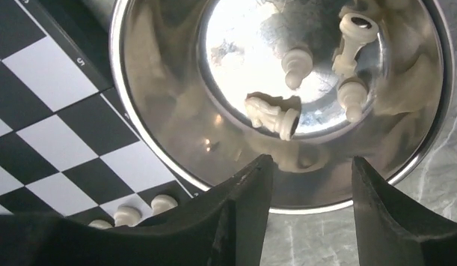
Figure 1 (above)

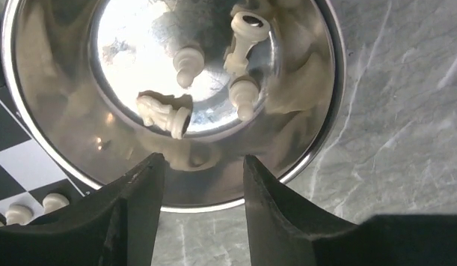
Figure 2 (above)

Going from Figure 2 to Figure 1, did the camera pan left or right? left
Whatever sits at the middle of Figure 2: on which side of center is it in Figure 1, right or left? right
